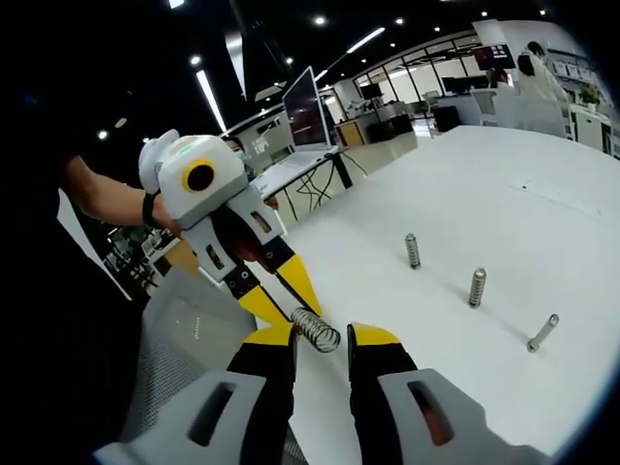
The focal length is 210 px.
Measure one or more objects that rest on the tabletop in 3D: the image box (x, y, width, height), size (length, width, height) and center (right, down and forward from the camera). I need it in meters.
metal bolt: [469, 268, 17, 40], [0.015, 0.008, 0.059], [0.180, 0.063, 0.162] m
metal bolt: [405, 233, 15, 36], [0.017, 0.006, 0.057], [0.143, 0.030, 0.258] m

